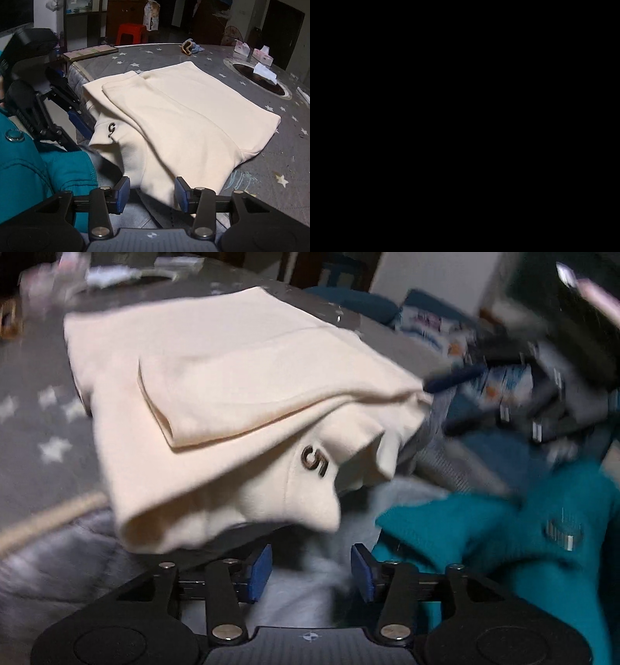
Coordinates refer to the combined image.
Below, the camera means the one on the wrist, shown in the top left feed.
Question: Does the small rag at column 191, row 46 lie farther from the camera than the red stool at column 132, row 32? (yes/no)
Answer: No

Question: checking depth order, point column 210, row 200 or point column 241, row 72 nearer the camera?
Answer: Point column 210, row 200 is closer to the camera.

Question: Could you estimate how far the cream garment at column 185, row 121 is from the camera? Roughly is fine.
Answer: Its depth is about 24 cm.

